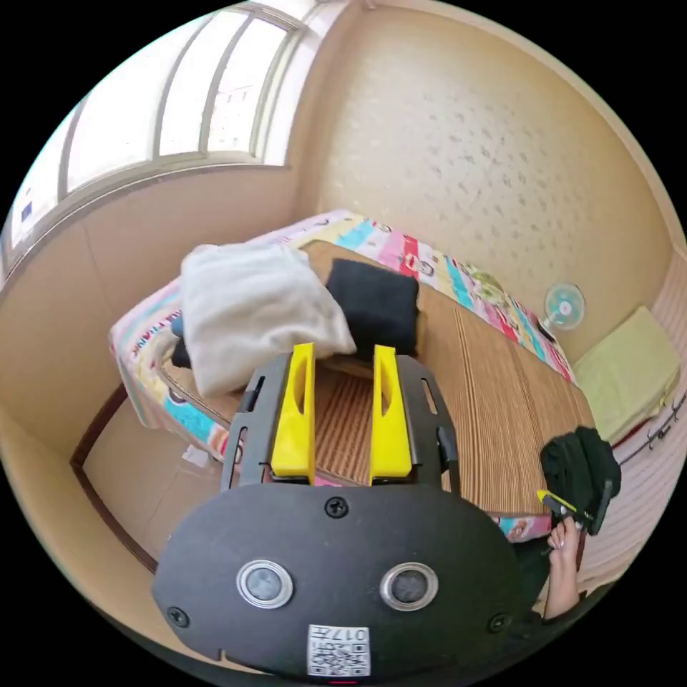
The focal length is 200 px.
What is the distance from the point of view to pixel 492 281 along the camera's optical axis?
3.811 feet

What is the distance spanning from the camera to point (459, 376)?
0.512 metres

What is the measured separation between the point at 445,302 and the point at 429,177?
1048 millimetres

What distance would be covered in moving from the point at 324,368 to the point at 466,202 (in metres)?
1.539

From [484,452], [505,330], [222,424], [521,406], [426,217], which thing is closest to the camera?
[222,424]

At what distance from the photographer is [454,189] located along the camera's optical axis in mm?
1032

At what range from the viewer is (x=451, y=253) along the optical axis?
1.318 metres

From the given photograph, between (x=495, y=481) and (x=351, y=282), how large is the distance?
54.9 cm

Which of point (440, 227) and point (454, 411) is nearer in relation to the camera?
point (454, 411)

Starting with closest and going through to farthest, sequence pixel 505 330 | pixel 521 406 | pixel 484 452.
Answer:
pixel 484 452 → pixel 521 406 → pixel 505 330

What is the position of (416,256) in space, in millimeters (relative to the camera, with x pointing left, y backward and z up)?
(-398, -1058, 535)

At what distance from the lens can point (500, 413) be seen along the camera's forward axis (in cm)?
47.0

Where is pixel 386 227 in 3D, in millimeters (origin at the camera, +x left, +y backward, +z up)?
(-284, -1308, 885)

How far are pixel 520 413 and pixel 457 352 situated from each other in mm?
307

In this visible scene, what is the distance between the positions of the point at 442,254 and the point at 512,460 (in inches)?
55.31

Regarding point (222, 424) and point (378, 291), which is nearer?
point (222, 424)

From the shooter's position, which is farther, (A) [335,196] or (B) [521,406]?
(A) [335,196]

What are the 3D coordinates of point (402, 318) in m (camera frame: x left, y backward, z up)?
(-0.099, -0.355, 0.055)

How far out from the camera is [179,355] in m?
0.293

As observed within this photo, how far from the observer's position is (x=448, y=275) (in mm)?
1037

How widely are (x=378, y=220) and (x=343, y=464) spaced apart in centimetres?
159.7

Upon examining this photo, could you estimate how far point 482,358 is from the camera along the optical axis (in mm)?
609

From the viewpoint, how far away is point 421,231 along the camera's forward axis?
1303 millimetres
